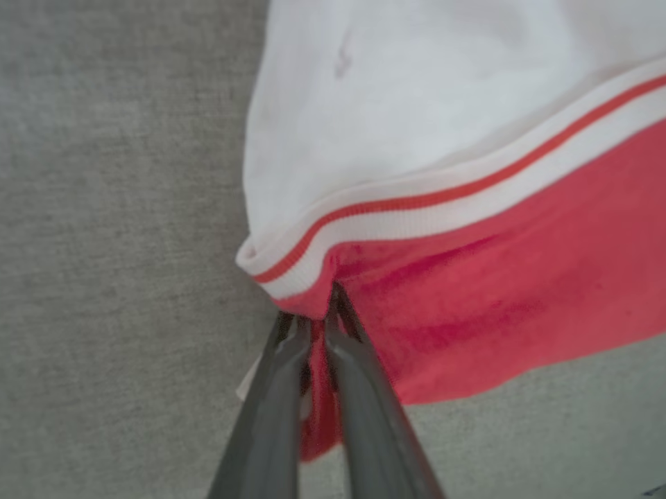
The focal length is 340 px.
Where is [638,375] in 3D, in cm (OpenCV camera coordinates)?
(12.7, 5.3, 14.4)

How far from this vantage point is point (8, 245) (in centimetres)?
8.9

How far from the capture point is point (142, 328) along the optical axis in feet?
0.327

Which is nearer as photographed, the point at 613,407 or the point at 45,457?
the point at 45,457

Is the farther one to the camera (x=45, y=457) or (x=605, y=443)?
(x=605, y=443)

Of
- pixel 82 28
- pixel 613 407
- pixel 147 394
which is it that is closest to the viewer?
pixel 82 28

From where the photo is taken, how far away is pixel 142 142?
0.089m

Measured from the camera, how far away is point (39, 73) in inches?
3.22

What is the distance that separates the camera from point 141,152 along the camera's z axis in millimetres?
89

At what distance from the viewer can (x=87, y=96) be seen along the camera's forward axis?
8.4 cm

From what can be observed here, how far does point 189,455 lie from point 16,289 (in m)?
0.074

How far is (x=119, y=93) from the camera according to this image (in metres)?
0.085

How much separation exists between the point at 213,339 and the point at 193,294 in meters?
0.016

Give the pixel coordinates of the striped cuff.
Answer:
(433, 207)

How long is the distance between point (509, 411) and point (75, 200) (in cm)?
16.6

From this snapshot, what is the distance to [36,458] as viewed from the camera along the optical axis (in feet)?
0.344

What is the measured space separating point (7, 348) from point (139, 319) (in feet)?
0.132

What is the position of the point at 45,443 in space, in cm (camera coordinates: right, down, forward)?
(-9.2, 6.2, 10.4)
